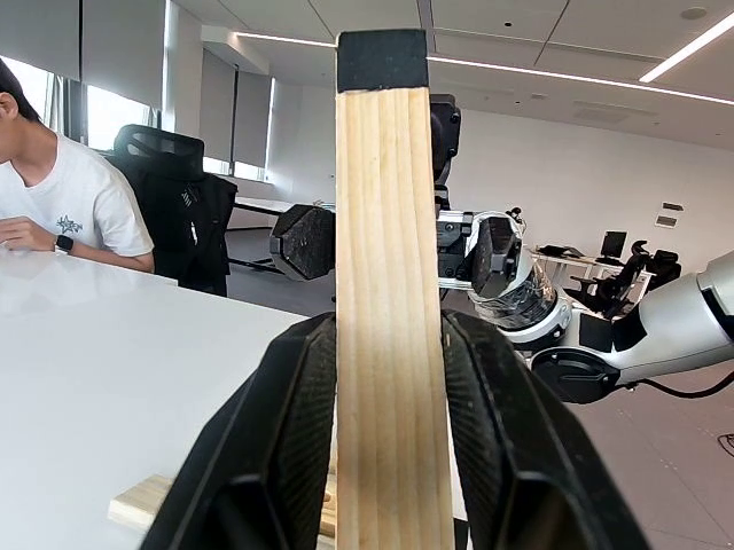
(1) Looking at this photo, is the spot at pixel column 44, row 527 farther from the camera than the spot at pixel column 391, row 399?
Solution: Yes
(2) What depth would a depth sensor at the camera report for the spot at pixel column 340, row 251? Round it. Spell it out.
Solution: Ten centimetres
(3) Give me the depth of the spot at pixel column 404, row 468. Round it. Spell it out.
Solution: Nine centimetres
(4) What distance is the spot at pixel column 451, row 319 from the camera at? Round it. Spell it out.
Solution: Nine centimetres
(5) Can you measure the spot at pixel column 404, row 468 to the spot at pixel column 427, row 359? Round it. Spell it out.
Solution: Three centimetres
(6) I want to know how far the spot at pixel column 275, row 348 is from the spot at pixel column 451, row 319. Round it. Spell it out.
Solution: Four centimetres
